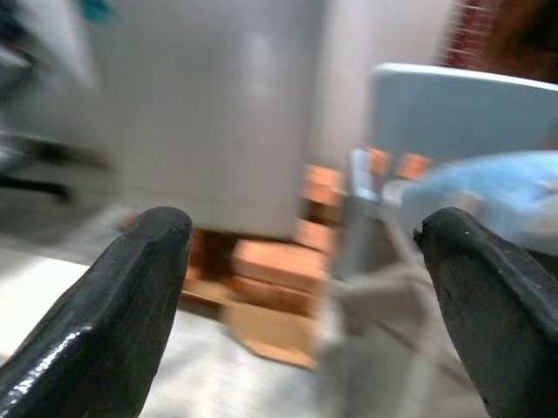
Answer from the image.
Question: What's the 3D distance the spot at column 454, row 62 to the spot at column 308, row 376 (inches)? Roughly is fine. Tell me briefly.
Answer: It's about 34 in.

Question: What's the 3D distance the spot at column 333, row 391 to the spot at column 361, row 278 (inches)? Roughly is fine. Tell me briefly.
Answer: It's about 13 in.

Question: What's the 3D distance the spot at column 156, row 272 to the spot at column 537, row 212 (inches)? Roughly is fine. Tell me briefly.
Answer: It's about 15 in.

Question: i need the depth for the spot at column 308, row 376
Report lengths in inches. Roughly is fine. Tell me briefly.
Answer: Estimated at 32 in.

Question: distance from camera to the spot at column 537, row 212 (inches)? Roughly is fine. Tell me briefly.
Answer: That's 13 in.

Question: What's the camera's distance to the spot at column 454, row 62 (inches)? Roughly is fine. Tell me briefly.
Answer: The camera is 36 in from the spot at column 454, row 62.

